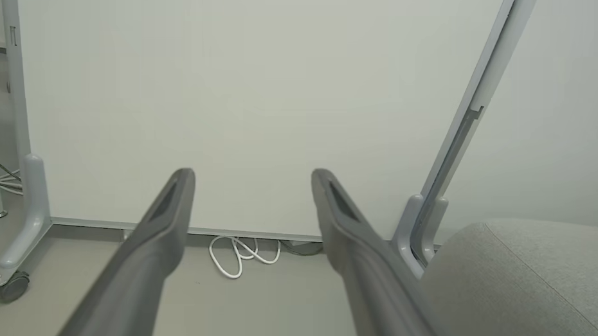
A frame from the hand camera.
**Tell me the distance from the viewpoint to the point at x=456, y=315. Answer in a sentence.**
In camera coordinates, the point at x=456, y=315 has a depth of 23.6 inches.

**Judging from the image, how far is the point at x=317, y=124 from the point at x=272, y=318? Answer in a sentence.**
Measured point to point, the point at x=317, y=124 and the point at x=272, y=318 are 17.9 inches apart.

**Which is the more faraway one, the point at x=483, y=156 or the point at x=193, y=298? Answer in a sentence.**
Of the point at x=483, y=156 and the point at x=193, y=298, the camera is farther from the point at x=483, y=156.

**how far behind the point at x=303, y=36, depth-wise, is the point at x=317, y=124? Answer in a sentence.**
The distance from the camera to the point at x=317, y=124 exceeds that to the point at x=303, y=36 by 4.0 inches.

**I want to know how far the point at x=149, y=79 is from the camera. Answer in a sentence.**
From where the picture was taken, the point at x=149, y=79 is about 24.1 inches away.

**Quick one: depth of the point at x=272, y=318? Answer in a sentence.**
The depth of the point at x=272, y=318 is 28.3 inches.

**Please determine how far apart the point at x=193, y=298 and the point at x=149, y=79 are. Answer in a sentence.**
The straight-line distance between the point at x=193, y=298 and the point at x=149, y=79 is 19.6 inches.

